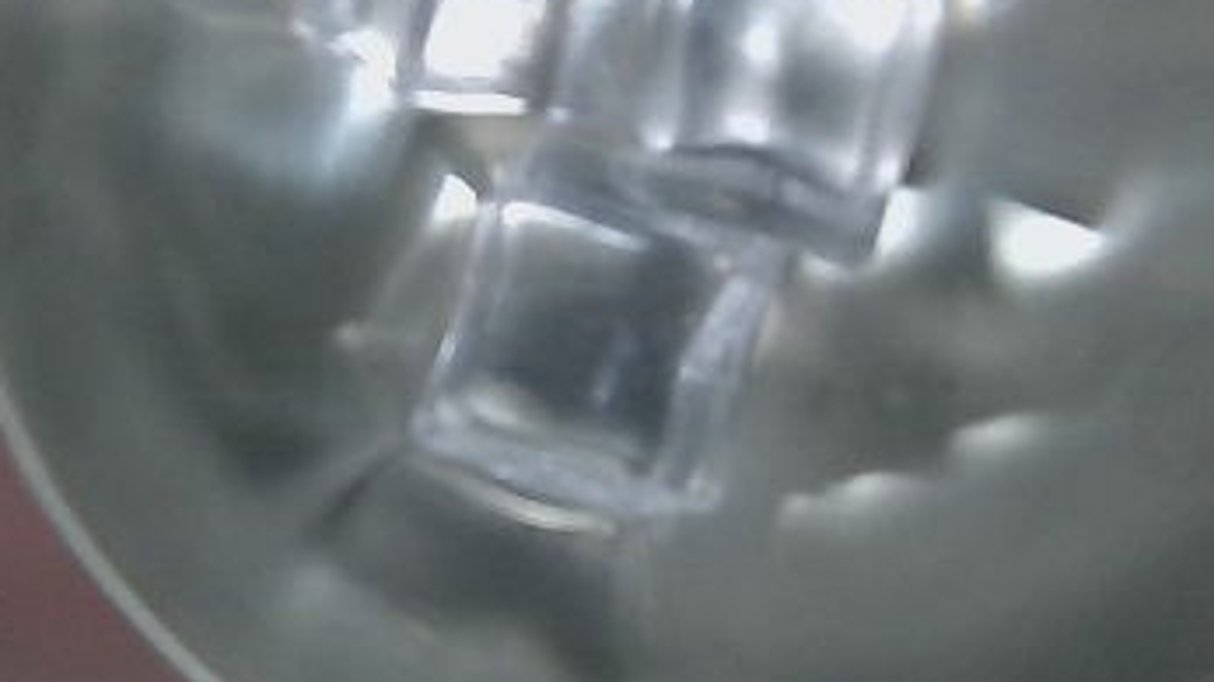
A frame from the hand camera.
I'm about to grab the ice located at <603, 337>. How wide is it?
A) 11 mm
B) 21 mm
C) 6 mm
B
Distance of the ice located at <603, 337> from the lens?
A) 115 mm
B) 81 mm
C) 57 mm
A
